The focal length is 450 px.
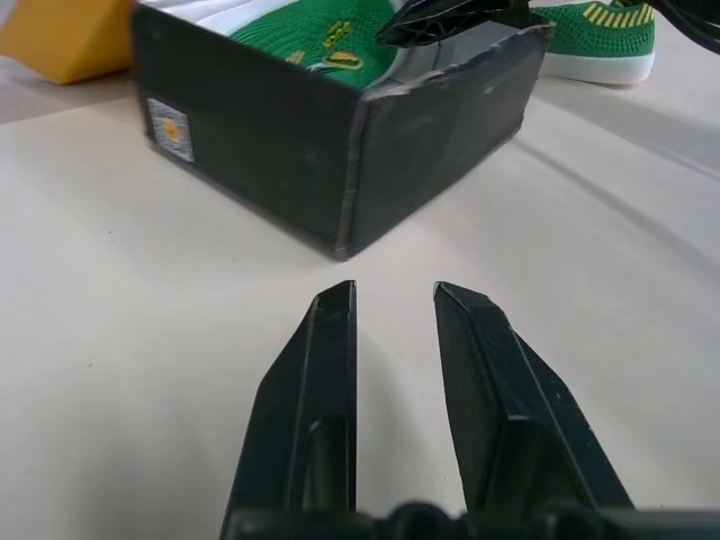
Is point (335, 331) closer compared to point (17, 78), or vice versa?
point (335, 331)

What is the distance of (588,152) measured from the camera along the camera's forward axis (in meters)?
0.27

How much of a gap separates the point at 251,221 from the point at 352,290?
0.12m

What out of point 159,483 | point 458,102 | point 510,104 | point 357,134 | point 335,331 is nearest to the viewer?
point 335,331

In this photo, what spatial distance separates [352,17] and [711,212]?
22.1 cm

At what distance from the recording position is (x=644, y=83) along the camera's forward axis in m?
0.34

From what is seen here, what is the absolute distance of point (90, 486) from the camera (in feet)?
0.37

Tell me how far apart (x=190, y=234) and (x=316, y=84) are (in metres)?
0.08

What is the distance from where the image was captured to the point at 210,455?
0.401 ft

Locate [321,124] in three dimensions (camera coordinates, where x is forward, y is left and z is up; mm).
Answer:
(149, 13, 50)

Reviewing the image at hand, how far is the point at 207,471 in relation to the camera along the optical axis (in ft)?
0.39

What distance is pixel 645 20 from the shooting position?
305 mm

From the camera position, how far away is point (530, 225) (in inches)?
8.37

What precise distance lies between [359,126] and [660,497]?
14.5 cm

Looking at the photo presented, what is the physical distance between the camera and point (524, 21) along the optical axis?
233 millimetres

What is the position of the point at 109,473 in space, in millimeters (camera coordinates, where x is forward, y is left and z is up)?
(116, 66, -53)

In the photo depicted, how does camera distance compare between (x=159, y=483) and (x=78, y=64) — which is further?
(x=78, y=64)

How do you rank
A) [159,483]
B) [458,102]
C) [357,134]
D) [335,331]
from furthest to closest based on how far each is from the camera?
[458,102] > [357,134] > [159,483] > [335,331]

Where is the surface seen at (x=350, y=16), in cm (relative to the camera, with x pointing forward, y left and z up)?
(24.3, 0.5, 14.2)

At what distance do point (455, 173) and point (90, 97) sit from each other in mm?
206

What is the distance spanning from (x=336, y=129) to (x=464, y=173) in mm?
107

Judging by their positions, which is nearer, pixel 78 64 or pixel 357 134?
pixel 357 134

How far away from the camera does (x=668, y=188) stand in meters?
0.25
